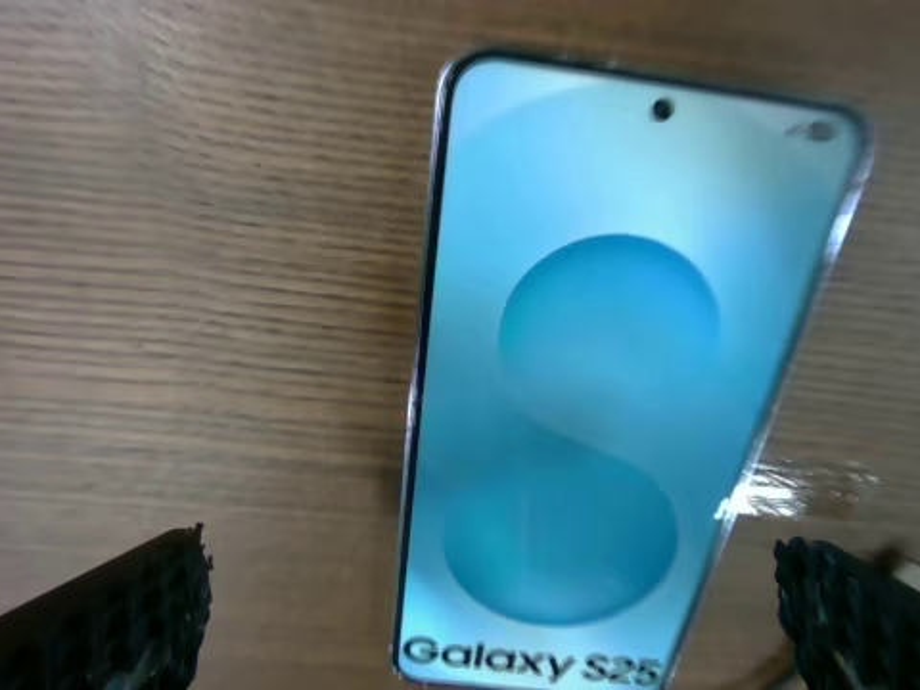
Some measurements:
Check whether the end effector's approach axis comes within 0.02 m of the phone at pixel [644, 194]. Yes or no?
No.
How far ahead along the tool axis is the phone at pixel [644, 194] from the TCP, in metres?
0.035 m.
